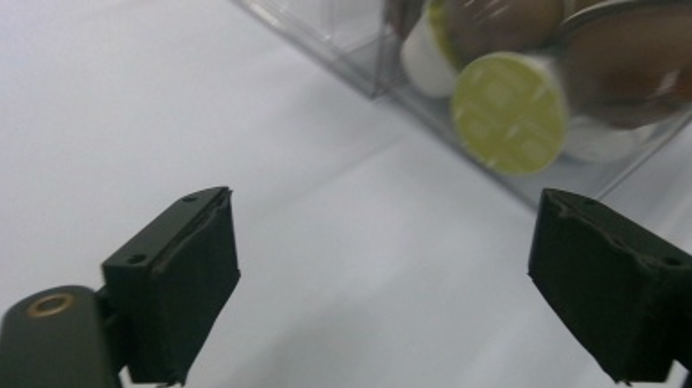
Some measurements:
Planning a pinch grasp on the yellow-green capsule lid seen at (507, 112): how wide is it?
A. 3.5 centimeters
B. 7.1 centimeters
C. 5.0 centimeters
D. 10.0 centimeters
C.
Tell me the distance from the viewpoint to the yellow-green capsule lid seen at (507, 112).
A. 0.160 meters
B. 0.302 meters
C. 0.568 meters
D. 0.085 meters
A.
